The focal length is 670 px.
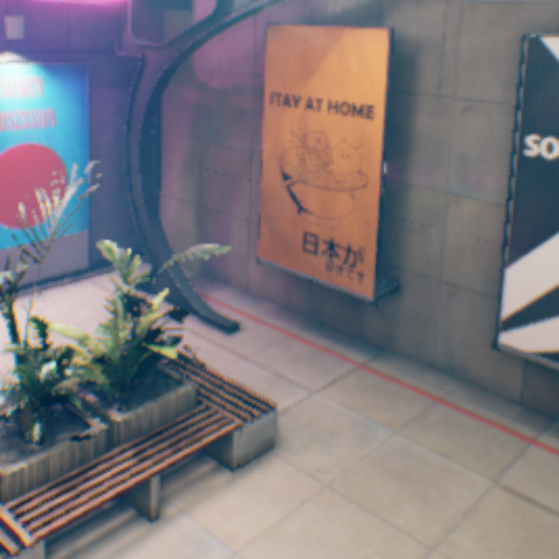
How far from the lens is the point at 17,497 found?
7651 mm

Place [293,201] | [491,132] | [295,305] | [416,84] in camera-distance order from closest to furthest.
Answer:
[491,132] → [416,84] → [293,201] → [295,305]

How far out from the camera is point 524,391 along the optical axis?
1053 centimetres

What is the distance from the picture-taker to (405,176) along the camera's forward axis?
35.9 ft

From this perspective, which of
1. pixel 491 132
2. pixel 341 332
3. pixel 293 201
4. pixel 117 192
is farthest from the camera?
pixel 117 192

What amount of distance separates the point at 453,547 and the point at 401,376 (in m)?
3.61

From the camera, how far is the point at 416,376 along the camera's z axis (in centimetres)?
1131

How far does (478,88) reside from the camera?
961 cm

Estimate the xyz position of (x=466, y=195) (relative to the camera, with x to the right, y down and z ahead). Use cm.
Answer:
(294, -136, 1027)

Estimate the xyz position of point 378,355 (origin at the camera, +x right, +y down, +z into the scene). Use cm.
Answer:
(174, 120, 1194)

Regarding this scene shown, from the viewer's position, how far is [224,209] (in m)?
14.4

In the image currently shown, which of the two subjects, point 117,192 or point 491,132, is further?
point 117,192

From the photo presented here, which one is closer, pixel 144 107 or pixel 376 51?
pixel 376 51

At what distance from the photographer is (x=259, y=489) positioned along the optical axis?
8.79 m

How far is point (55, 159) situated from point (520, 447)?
983cm

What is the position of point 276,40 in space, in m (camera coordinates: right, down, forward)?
(-0.06, -4.16, 11.03)

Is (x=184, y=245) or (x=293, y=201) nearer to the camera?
(x=293, y=201)

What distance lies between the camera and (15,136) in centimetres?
1270

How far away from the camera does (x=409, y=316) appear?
11662mm

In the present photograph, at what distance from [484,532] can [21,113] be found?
10.4 meters

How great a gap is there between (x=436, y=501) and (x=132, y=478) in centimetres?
356

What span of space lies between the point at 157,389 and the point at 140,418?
1.90 feet

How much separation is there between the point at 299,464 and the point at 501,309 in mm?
3398
